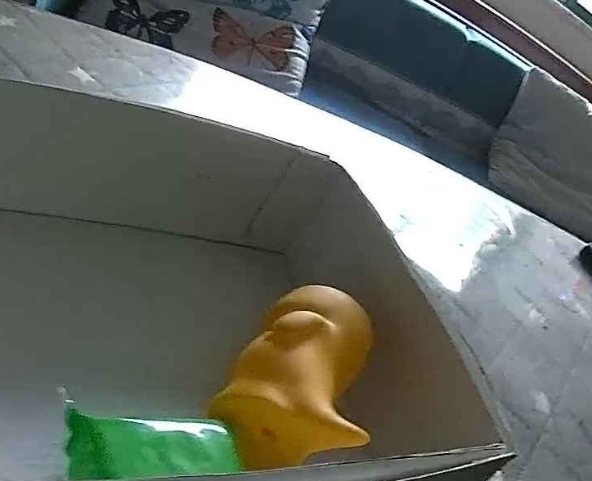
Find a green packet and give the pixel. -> 146,443
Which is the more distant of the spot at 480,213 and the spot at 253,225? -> The spot at 480,213.
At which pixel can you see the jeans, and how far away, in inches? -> Not in frame.
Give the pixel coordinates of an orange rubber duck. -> 298,375
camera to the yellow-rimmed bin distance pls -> Yellow-rimmed bin not found.
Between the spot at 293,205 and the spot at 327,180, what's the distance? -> 0.9 inches.
